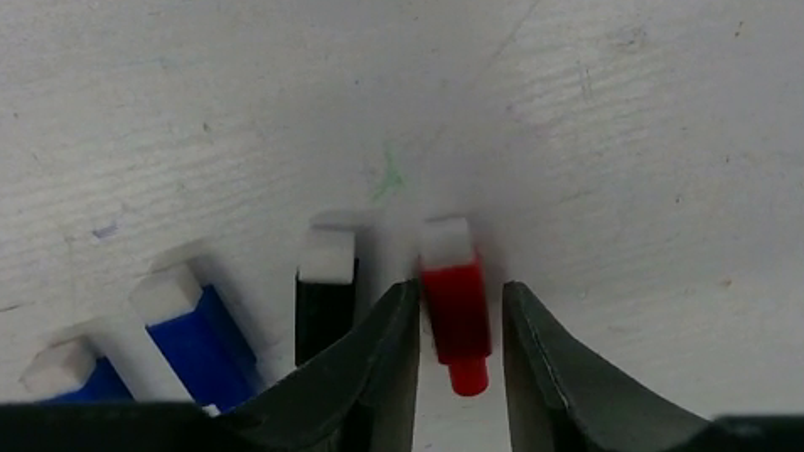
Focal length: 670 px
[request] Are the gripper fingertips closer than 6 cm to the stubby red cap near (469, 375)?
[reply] Yep
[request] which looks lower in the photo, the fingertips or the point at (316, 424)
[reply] The point at (316, 424)
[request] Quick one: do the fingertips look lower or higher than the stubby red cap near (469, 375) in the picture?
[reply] Higher
